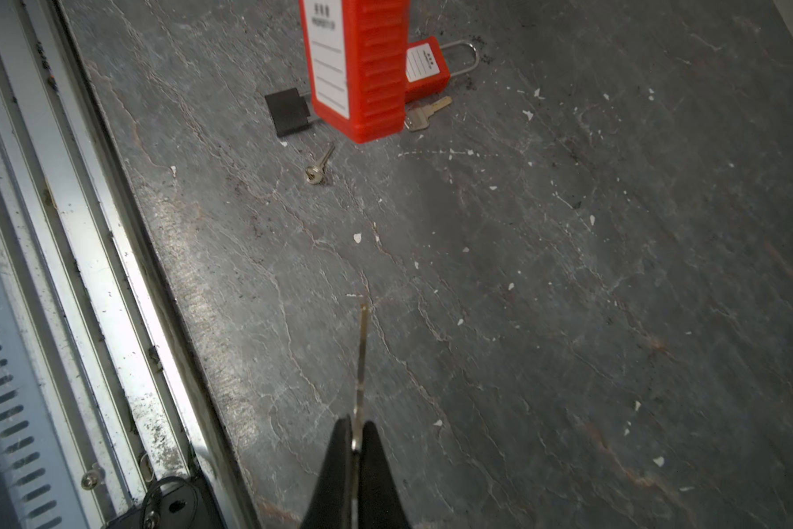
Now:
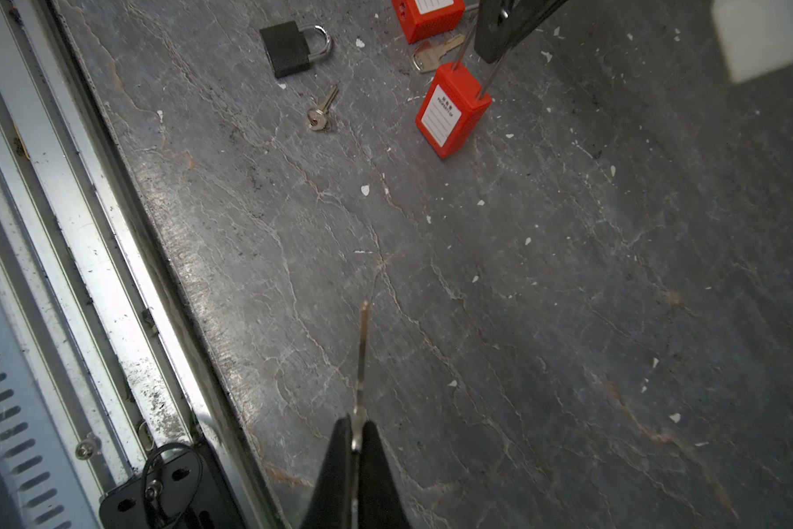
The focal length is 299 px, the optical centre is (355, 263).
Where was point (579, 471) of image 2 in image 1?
[563, 513]
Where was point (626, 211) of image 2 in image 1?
[606, 258]
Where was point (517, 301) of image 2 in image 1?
[500, 343]
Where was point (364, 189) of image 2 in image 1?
[356, 237]
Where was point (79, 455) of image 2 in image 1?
[84, 485]
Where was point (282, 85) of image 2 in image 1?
[284, 143]
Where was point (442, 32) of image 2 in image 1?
[430, 94]
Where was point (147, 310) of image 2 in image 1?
[153, 347]
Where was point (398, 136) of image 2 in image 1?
[388, 188]
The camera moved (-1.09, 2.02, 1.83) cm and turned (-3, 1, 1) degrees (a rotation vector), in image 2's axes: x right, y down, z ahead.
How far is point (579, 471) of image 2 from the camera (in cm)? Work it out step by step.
Match in image 1: (563, 513)
Lens distortion: small, but non-square pixels can throw off triangulation
Estimated depth ≈ 24.4 cm
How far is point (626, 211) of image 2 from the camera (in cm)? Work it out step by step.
Match in image 1: (606, 258)
Lens distortion: small
With the camera's turn undone = (606, 258) rotated by (3, -1, -1) degrees = (598, 238)
Parallax in x = 598 − 626 = -28 px
Pixels from centre = 598 − 355 = 243 px
Depth = (focal length × move right − pixels from centre × move ahead) ÷ parallax = (299 × (-1.09) − 243 × 1.83) ÷ (-28) = (-325.91 − 444.69) ÷ (-28) = -770.6 ÷ (-28) = 27.5 cm
